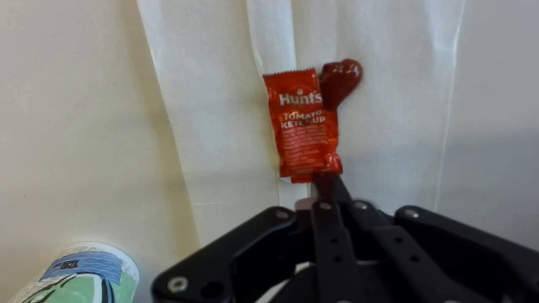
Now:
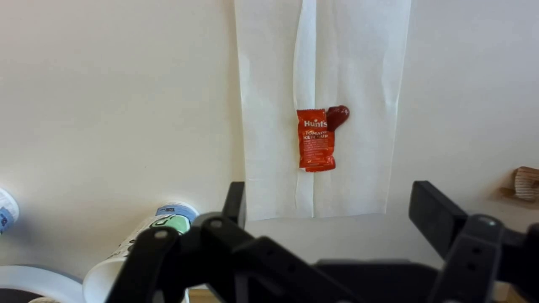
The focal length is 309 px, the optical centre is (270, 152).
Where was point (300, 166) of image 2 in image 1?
[282, 174]
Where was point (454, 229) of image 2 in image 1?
on the gripper
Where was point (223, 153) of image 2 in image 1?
[146, 164]
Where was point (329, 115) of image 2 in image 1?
[324, 80]
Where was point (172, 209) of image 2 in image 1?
[74, 263]
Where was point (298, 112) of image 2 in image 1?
[265, 78]
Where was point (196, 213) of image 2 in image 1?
[125, 260]
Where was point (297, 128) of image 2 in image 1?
[267, 109]
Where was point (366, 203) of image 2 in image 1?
hidden
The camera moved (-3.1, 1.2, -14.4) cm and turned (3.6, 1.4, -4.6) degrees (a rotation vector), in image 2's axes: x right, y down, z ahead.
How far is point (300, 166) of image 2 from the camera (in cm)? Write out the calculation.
Same point in image 1: (282, 174)
Lens distortion: small
Corrected for the turn = (282, 174) rotated by (-3.6, -1.4, 4.6) degrees = (272, 194)
Parallax in x = 272 - 300 = -28 px
Pixels from centre = 272 - 270 = 2 px
Depth = (focal length * move right - pixels from centre * move ahead) / parallax = (309 * (-3.1) - 2 * (-14.4)) / (-28) = (-957.9 - (-28.8)) / (-28) = -929.1 / (-28) = 33.2 cm
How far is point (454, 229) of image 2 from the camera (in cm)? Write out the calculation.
Same point in image 1: it moves with the camera, so can't triangulate
Estimated depth: about 12.4 cm
